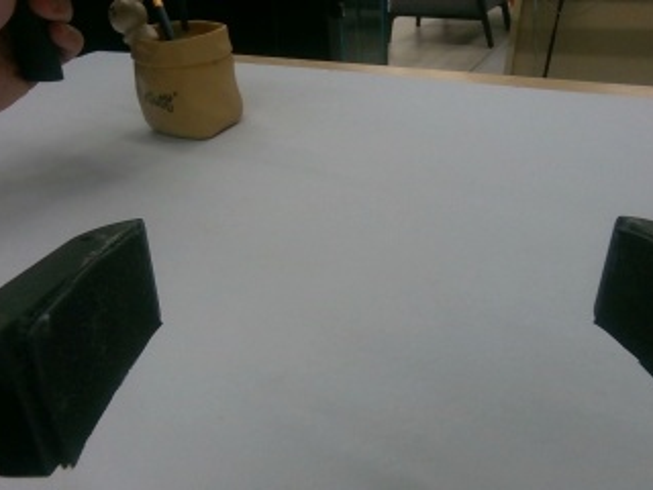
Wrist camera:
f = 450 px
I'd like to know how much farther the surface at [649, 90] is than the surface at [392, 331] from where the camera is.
23.6 cm

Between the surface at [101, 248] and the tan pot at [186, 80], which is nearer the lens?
the surface at [101, 248]

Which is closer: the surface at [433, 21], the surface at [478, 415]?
the surface at [478, 415]

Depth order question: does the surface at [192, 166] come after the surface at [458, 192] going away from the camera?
yes

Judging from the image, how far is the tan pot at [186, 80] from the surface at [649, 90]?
43.2 cm

